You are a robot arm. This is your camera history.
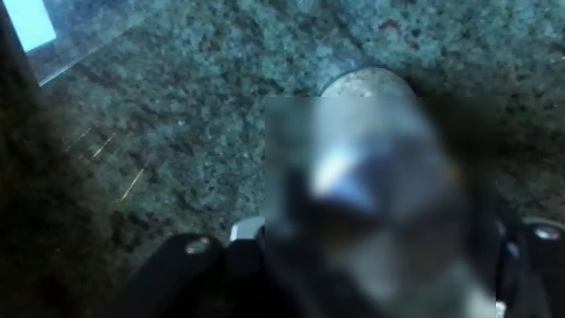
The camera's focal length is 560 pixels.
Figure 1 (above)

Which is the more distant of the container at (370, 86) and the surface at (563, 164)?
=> That would be the surface at (563, 164).
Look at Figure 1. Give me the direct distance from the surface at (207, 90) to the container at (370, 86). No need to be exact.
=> Somewhere around 71 mm.
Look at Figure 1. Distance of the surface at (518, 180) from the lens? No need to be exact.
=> Looks like 239 mm.
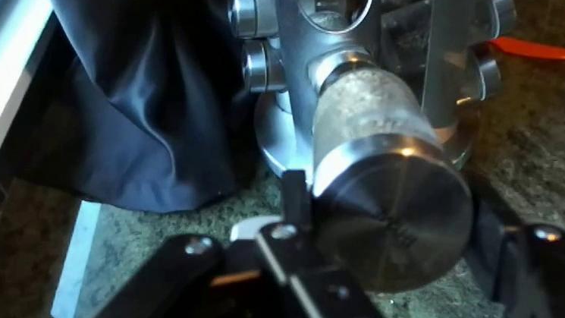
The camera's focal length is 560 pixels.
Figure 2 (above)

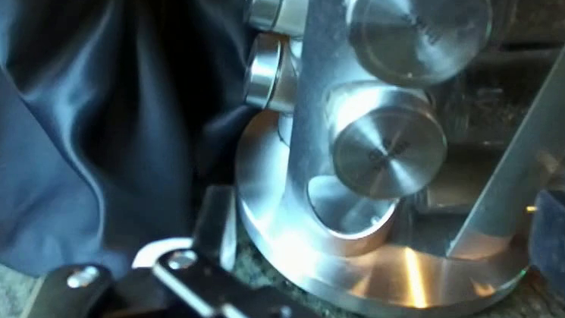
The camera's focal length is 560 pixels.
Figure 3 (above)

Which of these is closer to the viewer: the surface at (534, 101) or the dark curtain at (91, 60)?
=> The closer one is the surface at (534, 101).
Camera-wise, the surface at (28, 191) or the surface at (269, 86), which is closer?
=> I'd say the surface at (269, 86).
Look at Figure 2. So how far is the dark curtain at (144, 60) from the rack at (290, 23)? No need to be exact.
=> approx 162 mm
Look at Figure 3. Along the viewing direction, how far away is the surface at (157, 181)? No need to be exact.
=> Maybe 298 mm.
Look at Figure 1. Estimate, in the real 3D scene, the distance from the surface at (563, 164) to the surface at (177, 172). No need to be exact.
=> Estimated: 165 mm.
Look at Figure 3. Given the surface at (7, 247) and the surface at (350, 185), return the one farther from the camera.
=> The surface at (7, 247) is further away.
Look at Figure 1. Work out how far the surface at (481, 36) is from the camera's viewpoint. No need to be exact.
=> It's roughly 215 mm from the lens.
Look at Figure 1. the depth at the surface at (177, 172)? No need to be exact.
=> I'd say 248 mm.
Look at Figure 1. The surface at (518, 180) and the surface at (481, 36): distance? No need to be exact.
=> That's roughly 65 mm.
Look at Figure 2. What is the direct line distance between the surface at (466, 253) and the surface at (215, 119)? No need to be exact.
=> roughly 338 mm
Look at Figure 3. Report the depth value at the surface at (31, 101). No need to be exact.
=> I'd estimate 328 mm.
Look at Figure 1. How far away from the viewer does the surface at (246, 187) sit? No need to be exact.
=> About 249 mm from the camera.
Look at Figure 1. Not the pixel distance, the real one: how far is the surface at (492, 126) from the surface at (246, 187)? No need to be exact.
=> Straight line: 107 mm.
